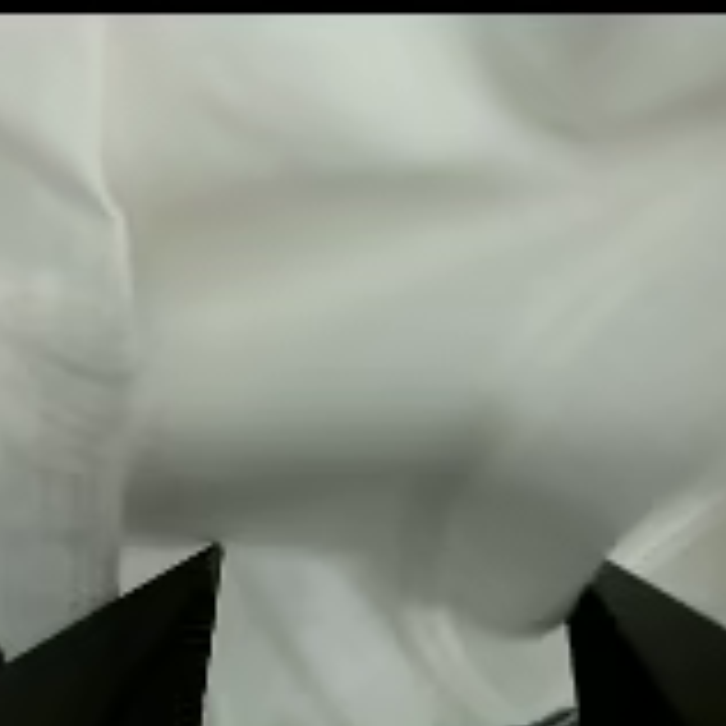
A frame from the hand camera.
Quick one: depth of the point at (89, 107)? Maybe 15.2 cm.
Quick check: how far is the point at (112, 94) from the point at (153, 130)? Approximately 0.8 cm.
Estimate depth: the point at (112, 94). Somewhere near 15.1 cm.
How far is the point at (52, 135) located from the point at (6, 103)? Estimated: 0.7 cm.
